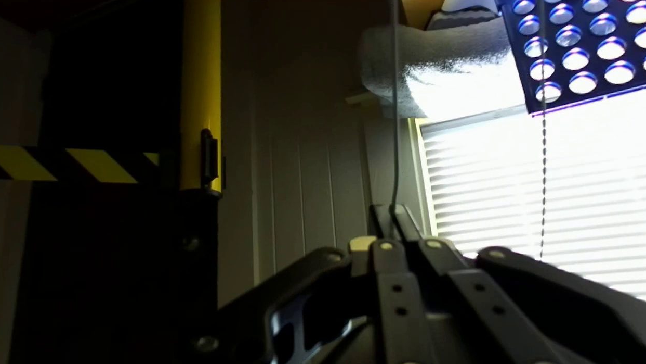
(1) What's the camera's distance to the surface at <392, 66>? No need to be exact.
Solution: I'd say 70 cm.
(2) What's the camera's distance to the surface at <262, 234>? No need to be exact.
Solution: I'd say 106 cm.
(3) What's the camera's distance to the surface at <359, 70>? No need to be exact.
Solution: I'd say 75 cm.
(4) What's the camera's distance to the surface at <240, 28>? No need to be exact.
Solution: I'd say 129 cm.
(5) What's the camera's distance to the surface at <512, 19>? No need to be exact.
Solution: I'd say 49 cm.
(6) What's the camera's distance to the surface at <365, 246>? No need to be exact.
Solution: I'd say 14 cm.
